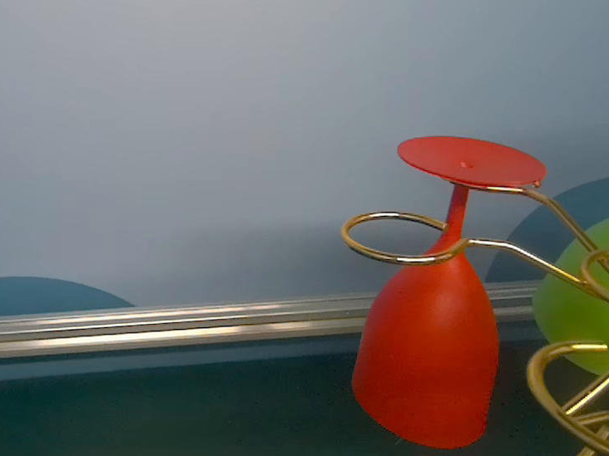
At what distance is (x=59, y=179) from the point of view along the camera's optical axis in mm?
516

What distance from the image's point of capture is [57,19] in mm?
456

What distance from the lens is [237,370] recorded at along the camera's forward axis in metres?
0.624

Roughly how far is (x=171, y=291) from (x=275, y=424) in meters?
0.162

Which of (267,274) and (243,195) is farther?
(267,274)

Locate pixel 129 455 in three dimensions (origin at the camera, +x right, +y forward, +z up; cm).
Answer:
(-15.9, 49.9, -19.2)

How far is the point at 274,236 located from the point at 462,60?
24.8 centimetres

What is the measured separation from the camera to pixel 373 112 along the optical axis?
1.999 feet

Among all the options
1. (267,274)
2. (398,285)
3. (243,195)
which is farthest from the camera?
(267,274)

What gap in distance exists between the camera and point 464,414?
0.383 meters

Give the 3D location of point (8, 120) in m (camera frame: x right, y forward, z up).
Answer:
(-0.278, 0.473, 0.093)

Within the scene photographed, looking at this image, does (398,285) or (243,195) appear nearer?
(398,285)

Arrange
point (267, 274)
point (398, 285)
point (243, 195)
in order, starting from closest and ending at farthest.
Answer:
point (398, 285)
point (243, 195)
point (267, 274)

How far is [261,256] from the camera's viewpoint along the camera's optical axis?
63.4cm

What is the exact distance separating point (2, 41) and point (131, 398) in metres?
0.350

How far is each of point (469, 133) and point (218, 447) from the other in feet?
1.285

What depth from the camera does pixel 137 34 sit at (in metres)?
0.489

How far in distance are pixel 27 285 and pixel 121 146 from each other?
0.176 metres

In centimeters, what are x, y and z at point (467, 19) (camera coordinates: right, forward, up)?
(14.7, 60.3, 19.0)

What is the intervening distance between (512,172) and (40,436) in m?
0.433

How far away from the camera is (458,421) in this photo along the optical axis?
0.385 m

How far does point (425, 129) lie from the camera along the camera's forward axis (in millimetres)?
640
